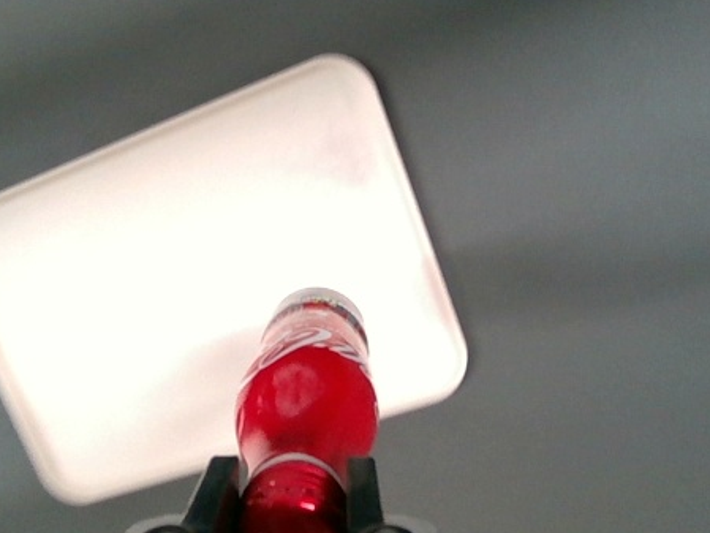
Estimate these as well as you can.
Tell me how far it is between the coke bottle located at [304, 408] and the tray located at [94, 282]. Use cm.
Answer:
Looks like 35.6 cm.
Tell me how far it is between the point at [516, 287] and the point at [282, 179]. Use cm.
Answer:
Looks like 18.8 cm.
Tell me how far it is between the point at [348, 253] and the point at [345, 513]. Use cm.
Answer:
Looks like 32.7 cm.
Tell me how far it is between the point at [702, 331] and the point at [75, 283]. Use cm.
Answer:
Looks like 47.5 cm.
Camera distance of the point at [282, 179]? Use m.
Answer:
I'd estimate 0.446 m.
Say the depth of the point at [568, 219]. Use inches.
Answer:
Roughly 17.4 in.
